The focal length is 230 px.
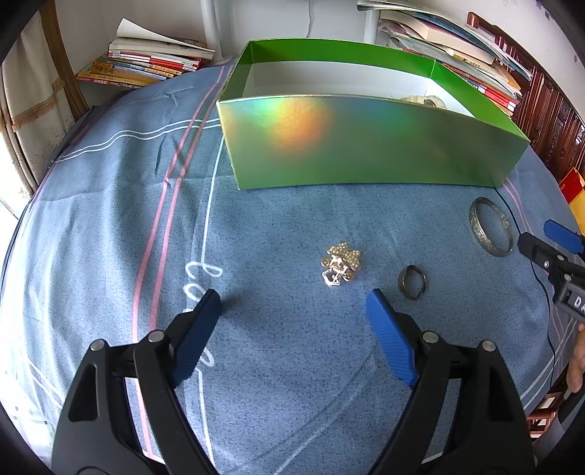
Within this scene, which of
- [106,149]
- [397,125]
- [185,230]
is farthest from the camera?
[106,149]

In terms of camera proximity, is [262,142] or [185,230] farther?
[185,230]

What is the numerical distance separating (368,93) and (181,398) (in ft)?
1.226

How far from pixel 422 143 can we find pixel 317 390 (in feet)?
0.545

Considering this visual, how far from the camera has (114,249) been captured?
0.447ft

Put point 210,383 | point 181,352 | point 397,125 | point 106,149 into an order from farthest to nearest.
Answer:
point 106,149 → point 397,125 → point 210,383 → point 181,352

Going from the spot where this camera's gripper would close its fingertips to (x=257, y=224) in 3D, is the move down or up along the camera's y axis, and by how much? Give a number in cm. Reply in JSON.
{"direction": "up", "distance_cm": 4.0}

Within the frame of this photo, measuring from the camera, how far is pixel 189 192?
0.542ft

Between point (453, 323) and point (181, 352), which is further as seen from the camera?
point (453, 323)

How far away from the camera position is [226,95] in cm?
11.4

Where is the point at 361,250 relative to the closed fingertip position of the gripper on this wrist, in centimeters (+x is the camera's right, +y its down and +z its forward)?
(4.4, -2.3, 0.8)

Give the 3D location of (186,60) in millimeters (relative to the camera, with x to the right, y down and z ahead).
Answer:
(-202, -329, 302)

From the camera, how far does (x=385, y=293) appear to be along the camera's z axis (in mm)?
123

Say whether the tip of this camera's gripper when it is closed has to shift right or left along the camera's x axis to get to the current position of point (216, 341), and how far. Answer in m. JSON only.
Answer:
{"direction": "left", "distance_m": 0.041}

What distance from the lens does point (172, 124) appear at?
22.6 cm

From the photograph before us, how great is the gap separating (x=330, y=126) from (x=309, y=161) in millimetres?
30

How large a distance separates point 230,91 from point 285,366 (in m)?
0.168

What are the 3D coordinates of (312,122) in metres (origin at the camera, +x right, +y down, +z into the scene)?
(0.011, -0.062, 0.116)

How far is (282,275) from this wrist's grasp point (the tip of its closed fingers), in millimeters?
11

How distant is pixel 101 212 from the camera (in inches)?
6.20

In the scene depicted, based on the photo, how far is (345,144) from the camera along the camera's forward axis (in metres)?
0.131

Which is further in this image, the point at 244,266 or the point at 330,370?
the point at 244,266

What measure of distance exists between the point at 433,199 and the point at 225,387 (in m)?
0.200

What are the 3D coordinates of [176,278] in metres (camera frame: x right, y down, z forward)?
(-0.074, 0.030, 0.128)

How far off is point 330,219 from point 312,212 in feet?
0.044

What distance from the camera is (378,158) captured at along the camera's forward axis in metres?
0.142

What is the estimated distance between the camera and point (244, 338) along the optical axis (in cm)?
11.1
